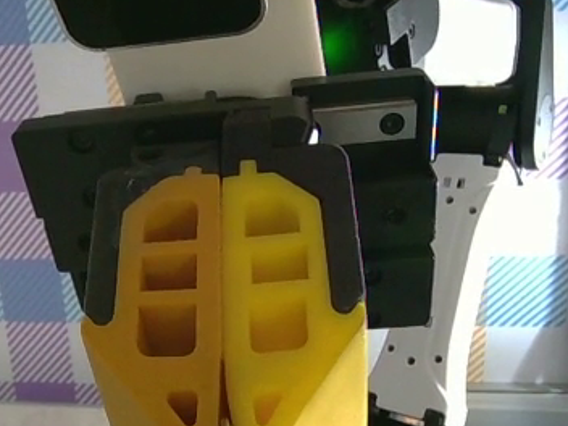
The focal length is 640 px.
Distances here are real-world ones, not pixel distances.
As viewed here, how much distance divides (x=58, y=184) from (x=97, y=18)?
41 millimetres

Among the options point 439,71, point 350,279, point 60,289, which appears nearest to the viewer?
point 350,279

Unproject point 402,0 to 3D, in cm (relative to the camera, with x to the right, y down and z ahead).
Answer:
(4.8, -8.7, 26.9)

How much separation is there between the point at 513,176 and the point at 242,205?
390mm

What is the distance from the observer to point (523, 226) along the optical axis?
0.73 metres

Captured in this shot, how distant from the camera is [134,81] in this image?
6.37 inches

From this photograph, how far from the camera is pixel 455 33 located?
364 mm

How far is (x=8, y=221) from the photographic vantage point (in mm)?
779

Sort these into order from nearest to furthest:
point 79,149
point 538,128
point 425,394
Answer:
point 79,149
point 425,394
point 538,128

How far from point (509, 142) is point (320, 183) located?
0.36 meters

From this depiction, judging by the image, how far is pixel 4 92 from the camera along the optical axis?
0.74 meters

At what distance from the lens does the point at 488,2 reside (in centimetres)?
40.8

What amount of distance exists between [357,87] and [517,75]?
1.106ft

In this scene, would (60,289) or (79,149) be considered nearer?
(79,149)

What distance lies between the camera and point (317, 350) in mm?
103

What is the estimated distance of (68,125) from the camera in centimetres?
14.2

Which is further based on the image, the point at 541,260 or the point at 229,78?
the point at 541,260

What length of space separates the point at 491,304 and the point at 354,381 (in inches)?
27.37

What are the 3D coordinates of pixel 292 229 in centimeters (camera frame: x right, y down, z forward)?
(0.2, 0.3, 12.5)

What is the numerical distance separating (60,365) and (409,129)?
774mm

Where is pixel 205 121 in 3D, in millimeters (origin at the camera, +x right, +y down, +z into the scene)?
(-18, -21, 144)

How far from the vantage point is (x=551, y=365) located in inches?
30.42
